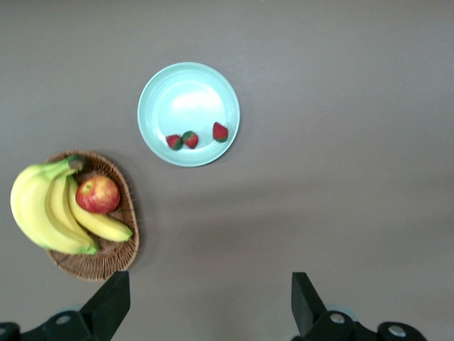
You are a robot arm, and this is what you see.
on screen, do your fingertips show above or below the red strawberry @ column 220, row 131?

In the photo, the fingertips are below the red strawberry @ column 220, row 131.

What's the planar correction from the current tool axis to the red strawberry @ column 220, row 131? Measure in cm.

It's 1 centimeter left and 11 centimeters up.

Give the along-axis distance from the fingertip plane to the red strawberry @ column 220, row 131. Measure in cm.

It's 37 centimeters.

